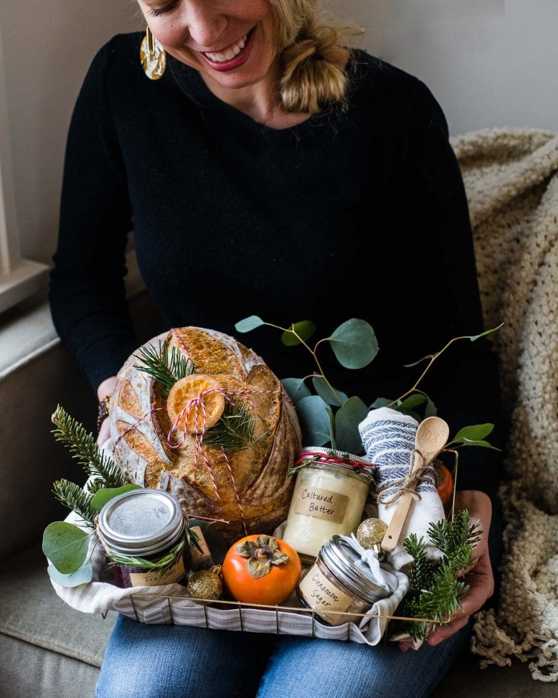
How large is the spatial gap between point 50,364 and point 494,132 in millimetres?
885

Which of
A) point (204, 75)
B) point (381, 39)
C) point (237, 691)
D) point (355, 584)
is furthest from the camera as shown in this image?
point (381, 39)

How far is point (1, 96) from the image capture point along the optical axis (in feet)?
3.95

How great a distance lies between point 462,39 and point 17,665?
1.27 metres

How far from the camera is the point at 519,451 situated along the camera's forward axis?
1.21m

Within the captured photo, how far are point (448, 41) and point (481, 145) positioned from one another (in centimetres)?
21

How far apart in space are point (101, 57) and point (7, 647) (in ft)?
3.07

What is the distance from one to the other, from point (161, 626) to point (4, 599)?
1.17ft

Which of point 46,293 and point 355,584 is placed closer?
point 355,584

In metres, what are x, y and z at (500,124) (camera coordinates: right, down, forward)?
(0.42, -0.43, 1.38)

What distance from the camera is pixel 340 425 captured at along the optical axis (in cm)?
96

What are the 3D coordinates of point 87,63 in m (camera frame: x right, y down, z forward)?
(-0.36, -0.54, 1.38)

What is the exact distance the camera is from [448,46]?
4.38ft

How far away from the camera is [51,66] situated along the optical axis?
130 cm

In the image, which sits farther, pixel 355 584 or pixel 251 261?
pixel 251 261

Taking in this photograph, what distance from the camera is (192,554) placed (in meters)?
0.84

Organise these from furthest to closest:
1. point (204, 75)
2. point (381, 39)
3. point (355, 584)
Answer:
point (381, 39)
point (204, 75)
point (355, 584)

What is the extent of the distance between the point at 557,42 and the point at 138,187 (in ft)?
2.49

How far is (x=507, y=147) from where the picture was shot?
1294 millimetres

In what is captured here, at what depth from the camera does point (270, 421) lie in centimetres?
89

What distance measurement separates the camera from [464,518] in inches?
32.0

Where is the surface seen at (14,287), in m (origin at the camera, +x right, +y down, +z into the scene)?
(-0.48, -0.11, 1.32)
